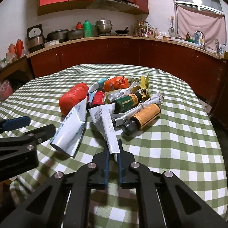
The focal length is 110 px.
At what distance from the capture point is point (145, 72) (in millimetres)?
428

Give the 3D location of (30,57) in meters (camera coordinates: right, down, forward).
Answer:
(-0.930, -0.646, 0.816)

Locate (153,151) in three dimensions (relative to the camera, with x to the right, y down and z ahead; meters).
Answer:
(0.053, 0.049, 0.130)

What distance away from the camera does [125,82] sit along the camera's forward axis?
9.02 inches

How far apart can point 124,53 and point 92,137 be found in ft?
5.850

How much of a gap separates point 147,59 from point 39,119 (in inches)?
78.86

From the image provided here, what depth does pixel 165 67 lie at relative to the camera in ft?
5.058

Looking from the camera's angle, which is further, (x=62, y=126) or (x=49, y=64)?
(x=49, y=64)

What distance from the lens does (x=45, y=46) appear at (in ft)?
2.969

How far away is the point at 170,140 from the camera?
0.137m

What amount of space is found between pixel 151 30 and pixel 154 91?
7.427 feet

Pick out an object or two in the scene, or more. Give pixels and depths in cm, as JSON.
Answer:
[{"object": "worktop", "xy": [172, 140], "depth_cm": 13.6}, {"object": "white pouch", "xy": [106, 122], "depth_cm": 11.9}]

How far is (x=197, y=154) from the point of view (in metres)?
0.113

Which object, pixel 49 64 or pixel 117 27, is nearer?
pixel 49 64

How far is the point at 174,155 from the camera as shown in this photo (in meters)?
0.118

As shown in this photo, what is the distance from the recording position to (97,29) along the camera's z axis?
54.63 inches

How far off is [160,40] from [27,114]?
6.262 ft
